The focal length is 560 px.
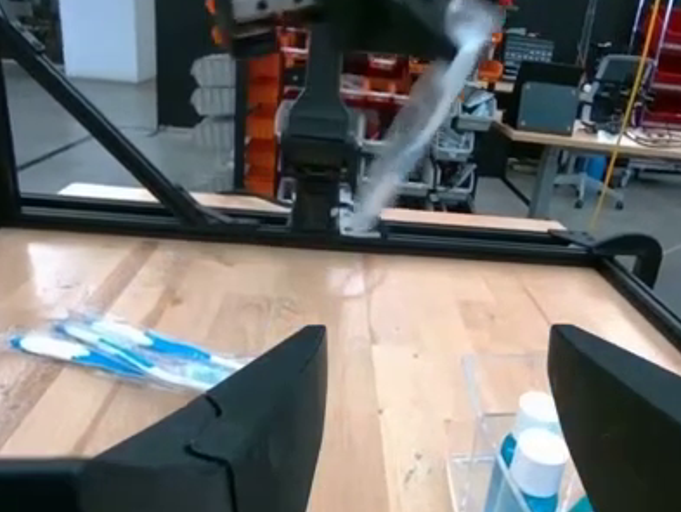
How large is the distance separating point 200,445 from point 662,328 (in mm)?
597

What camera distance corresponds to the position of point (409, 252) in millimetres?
685

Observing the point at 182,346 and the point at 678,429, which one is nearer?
the point at 678,429

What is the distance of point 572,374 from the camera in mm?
90

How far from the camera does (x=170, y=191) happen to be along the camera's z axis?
0.661m

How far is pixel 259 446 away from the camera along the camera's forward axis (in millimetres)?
68

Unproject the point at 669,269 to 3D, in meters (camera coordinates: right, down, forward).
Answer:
(1.802, 0.077, 2.920)

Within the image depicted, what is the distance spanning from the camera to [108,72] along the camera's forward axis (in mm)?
5074

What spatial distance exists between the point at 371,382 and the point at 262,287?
18.5cm

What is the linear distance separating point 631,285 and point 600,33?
422.3 cm

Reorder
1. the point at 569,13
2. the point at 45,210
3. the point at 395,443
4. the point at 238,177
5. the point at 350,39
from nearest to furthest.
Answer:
the point at 350,39 → the point at 395,443 → the point at 45,210 → the point at 238,177 → the point at 569,13

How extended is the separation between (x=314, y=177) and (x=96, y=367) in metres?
0.328

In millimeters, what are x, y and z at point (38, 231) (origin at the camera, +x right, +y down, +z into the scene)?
(-342, -28, 662)

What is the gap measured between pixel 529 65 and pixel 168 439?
89.66 inches

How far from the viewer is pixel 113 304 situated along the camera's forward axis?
0.524m

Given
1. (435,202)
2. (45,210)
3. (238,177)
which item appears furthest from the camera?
(238,177)

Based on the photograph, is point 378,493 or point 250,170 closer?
point 378,493

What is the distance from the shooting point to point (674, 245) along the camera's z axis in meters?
3.069

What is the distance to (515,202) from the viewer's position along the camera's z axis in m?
3.402

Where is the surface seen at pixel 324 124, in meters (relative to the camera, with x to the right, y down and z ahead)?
(-0.016, -0.146, 0.624)

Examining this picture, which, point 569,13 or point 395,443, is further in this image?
point 569,13

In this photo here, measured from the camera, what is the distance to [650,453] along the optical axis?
69 mm

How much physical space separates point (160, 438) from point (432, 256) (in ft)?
2.082
